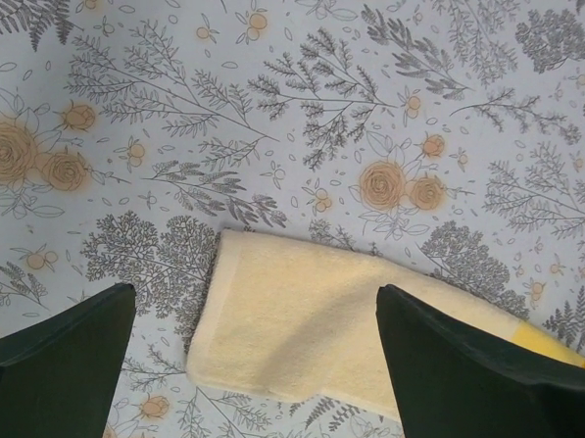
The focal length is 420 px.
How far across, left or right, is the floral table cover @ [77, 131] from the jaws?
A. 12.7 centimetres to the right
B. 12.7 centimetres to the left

B

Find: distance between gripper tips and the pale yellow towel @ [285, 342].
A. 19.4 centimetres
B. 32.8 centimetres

A

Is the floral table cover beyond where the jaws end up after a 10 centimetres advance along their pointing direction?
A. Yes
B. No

A

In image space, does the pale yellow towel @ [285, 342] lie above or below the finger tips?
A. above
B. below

B

